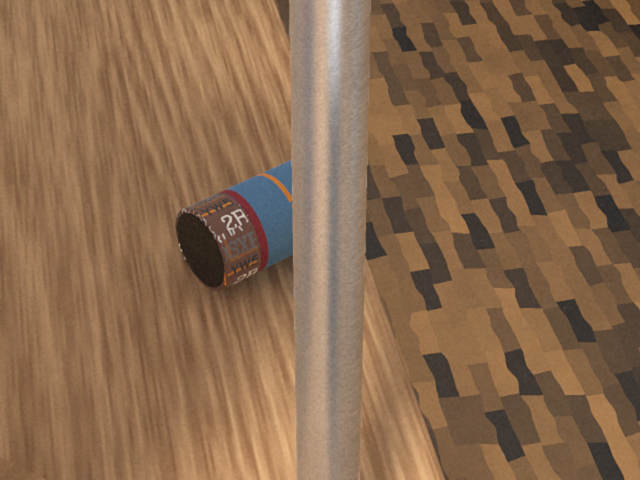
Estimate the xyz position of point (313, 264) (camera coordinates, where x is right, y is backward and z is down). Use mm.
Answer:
(-1, -261, 4)

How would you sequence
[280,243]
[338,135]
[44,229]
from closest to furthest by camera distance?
[338,135], [280,243], [44,229]

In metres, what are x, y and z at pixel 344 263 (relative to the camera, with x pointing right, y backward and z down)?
(0.004, -0.261, 0.004)

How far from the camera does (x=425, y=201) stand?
1506 mm

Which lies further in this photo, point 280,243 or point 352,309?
point 280,243

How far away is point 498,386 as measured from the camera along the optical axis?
129.4 cm

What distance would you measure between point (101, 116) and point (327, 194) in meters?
0.271

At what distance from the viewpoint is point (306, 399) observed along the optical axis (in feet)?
0.927

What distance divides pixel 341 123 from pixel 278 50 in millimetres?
305

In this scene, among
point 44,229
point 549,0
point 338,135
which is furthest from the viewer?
point 549,0

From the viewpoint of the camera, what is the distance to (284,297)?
17.06 inches

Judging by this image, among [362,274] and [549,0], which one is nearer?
[362,274]

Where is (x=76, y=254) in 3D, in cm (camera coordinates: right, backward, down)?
(-7.3, -44.9, 0.4)

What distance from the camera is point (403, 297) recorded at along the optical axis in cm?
138.8

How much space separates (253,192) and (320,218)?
0.581 feet

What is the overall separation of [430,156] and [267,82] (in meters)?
1.053

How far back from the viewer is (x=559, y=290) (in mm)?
1396

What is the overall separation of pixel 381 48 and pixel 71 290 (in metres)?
1.337

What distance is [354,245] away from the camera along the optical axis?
260 mm

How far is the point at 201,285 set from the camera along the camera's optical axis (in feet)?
1.436

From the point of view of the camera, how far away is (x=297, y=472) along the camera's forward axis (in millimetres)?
299

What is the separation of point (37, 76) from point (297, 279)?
0.942 ft
